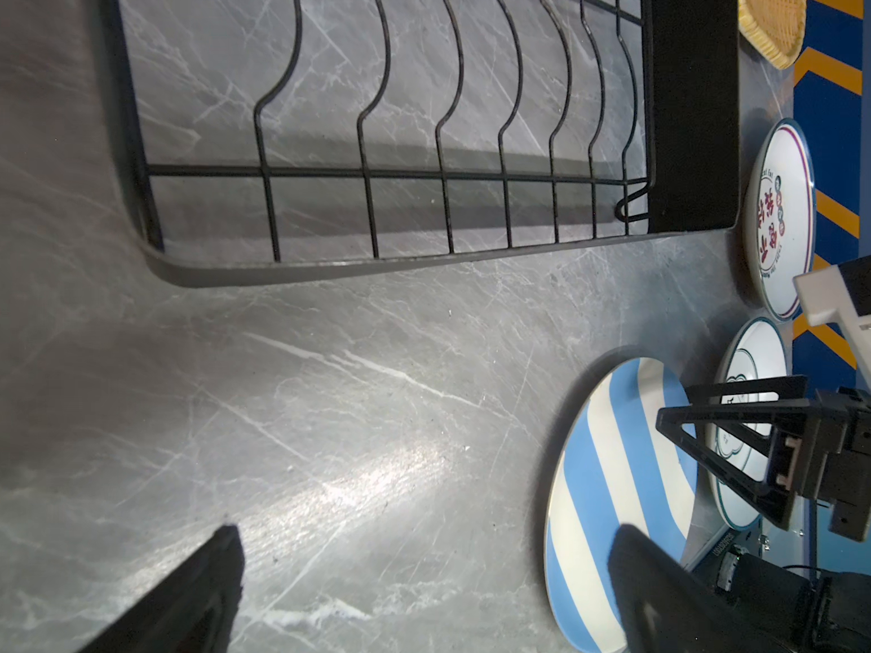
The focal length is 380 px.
Query: I want to know how far the dish rack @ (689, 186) is from the camera.
A: 23.5 cm B: 50.8 cm
Result: A
Query: quick check: the dish rack left or right of the tool tip
A: right B: left
Result: A
Query: Do you know how far the fingertips are from the striped plate @ (625, 477)?
A: 40.5 cm B: 25.3 cm
Result: B
